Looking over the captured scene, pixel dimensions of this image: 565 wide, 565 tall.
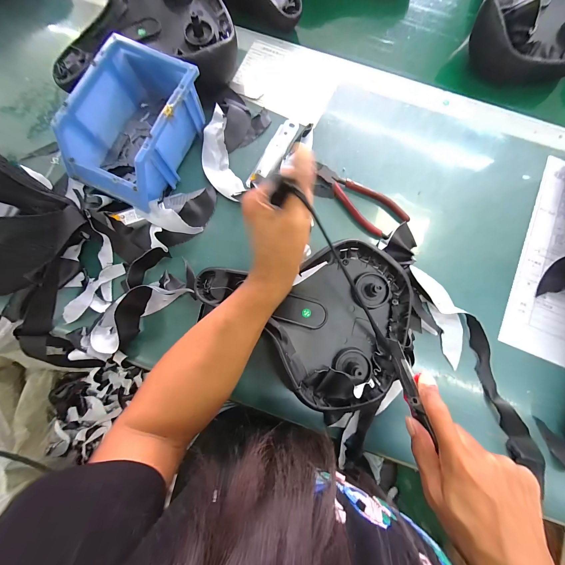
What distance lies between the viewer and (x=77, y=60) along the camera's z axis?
336mm

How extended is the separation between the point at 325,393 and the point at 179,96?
379 mm

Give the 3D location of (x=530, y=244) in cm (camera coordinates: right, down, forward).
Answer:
(35.6, -5.5, 35.1)

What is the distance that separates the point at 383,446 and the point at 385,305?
0.592 ft

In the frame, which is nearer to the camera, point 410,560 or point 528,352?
point 410,560

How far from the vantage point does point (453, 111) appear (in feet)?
1.234

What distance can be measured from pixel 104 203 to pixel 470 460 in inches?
18.45

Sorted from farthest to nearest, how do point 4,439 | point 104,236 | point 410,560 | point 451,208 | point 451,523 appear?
point 4,439 > point 451,208 > point 104,236 > point 451,523 > point 410,560

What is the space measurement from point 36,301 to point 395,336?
0.443 metres

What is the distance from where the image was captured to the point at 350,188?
35.1 cm

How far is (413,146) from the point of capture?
36.9 centimetres

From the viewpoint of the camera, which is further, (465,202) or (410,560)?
(465,202)

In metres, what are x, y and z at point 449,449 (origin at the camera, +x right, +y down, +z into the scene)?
(0.133, 0.133, 0.194)

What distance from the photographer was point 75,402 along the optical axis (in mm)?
670

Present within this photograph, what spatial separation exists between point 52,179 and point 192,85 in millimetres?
254

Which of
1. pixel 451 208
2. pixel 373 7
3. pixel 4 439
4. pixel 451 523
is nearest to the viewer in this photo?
pixel 451 523

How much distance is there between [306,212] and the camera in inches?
7.51

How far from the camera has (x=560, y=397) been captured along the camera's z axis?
1.048 feet

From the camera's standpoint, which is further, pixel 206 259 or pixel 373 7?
pixel 373 7

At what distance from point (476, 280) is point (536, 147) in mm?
230

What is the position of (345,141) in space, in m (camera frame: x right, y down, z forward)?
(0.096, -0.212, 0.367)

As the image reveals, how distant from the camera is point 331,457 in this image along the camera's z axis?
0.185 metres

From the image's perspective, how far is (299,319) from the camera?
275mm
